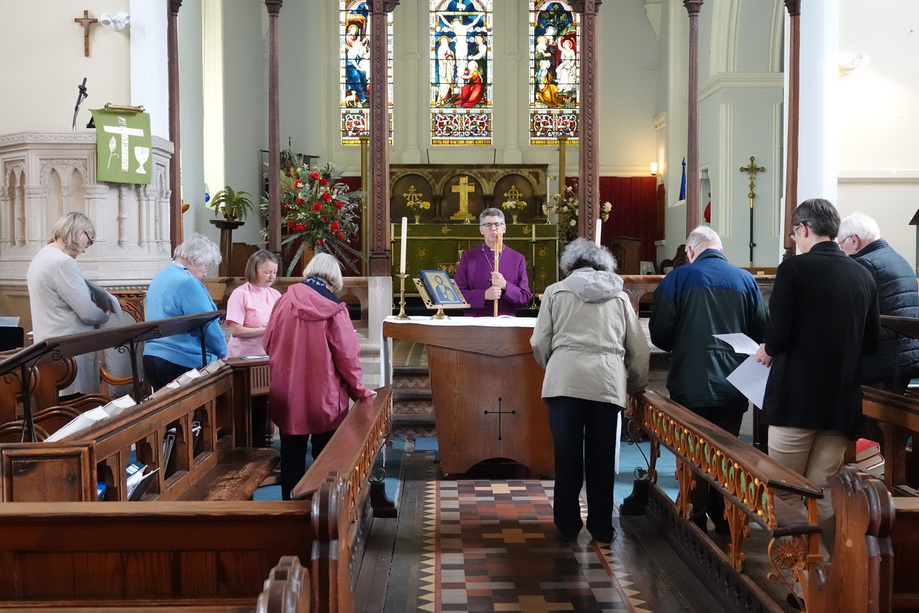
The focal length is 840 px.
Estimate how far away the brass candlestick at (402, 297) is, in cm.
483.2
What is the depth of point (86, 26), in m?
6.383
